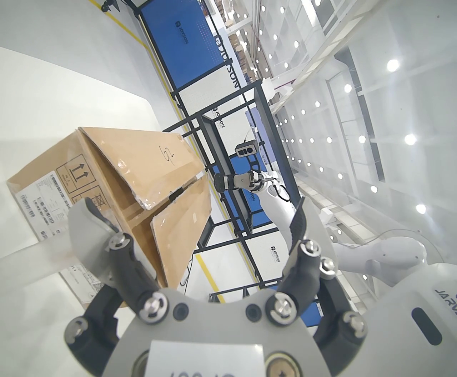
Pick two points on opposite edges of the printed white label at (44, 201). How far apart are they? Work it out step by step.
Actual size ≈ 6.8 cm
Opposite edges: (34, 182), (61, 232)
Size in the image = sqrt((61 - 34)^2 + (232 - 182)^2) = 57 px
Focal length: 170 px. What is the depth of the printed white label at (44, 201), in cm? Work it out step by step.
Distance = focal length * actual size / size in the image = 170 * 6.8 / 57 = 20.3 cm
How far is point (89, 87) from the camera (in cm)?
42.2
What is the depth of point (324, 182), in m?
5.934
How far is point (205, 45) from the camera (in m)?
2.646
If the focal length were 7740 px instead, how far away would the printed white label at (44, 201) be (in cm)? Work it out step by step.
Distance = focal length * actual size / size in the image = 7740 * 6.8 / 57 = 923.4 cm
